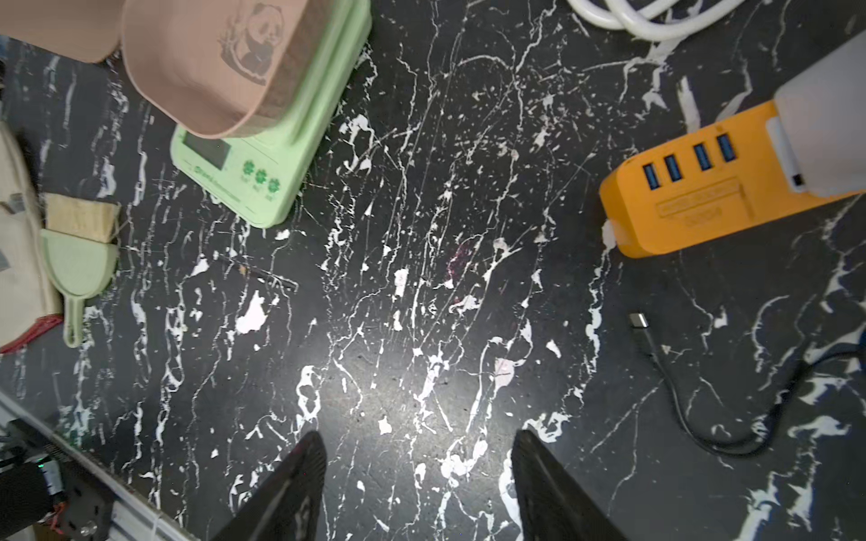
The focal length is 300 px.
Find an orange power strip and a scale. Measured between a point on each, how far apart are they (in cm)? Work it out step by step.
Orange power strip: pixel (711, 185), depth ≈ 14.5 cm
Scale: pixel (251, 171), depth ≈ 24.1 cm
Difference in the image plane ≈ 27.7 cm
Depth difference = 24.1 − 14.5 = 9.6 cm
Distance = √(difference in the image plane² + depth difference²) = √(27.7² + 9.6²) = 29.3 cm
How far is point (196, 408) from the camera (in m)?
0.294
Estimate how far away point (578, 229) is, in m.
0.190
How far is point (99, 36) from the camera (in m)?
0.301
